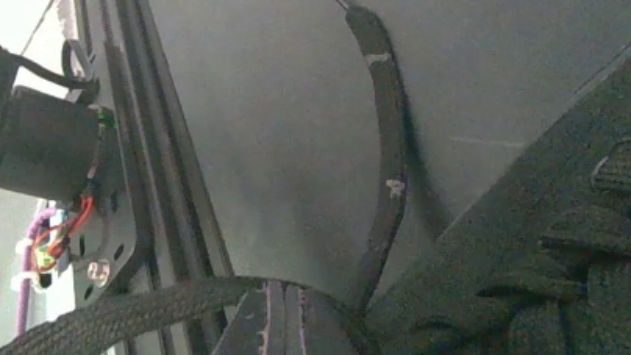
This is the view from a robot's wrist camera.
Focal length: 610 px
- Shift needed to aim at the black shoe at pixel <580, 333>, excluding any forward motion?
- Right by 4.7 cm, then down by 0.3 cm.
